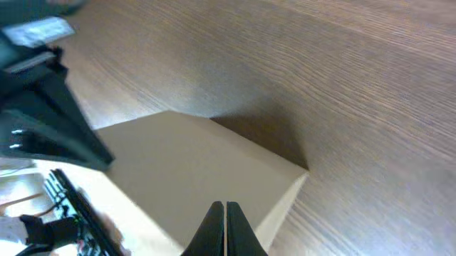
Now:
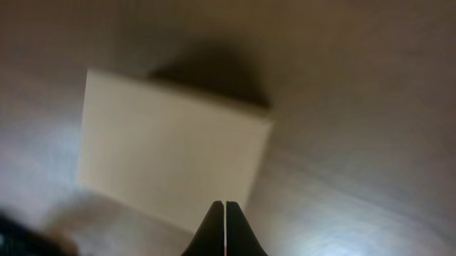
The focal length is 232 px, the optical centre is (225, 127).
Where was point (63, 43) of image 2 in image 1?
[161, 75]
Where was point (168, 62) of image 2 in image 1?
[233, 108]
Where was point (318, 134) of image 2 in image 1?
[354, 206]
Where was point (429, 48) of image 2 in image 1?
out of view
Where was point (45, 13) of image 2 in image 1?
[155, 53]
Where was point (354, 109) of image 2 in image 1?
[395, 194]
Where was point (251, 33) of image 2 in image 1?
[308, 101]
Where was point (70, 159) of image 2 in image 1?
hidden
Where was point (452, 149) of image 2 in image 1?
out of view
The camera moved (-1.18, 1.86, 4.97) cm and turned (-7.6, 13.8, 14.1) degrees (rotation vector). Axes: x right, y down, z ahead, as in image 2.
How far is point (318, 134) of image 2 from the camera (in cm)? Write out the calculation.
Match in image 1: (354, 206)
Lens distortion: small
With the camera's turn undone = (354, 206) rotated by (7.6, -13.8, -14.1) degrees = (296, 144)
Parallax in x = 296 - 318 = -22 px
Pixels from centre = 296 - 225 = 71 px
Depth = (focal length * move right - pixels from centre * move ahead) / parallax = (232 * (-1.18) - 71 * 4.97) / (-22) = (-273.76 - 352.87) / (-22) = -626.63 / (-22) = 28.5 cm
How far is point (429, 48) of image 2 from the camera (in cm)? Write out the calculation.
Match in image 1: out of view, so can't triangulate
Depth by eye ~ 25.1 cm
